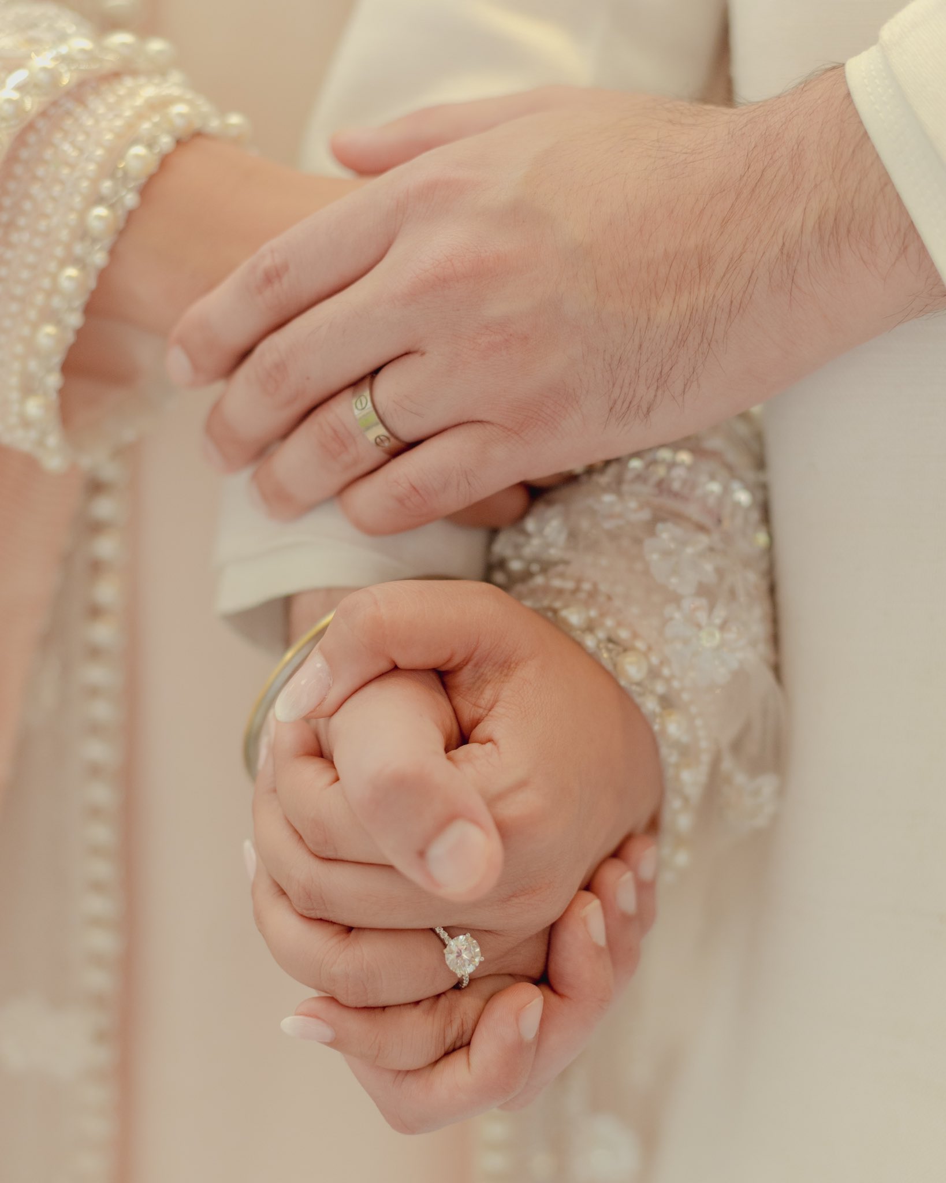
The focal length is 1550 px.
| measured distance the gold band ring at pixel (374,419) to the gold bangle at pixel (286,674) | 7.1 cm |
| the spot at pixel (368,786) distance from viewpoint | 33.8 cm |
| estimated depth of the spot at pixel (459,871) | 33.5 cm |
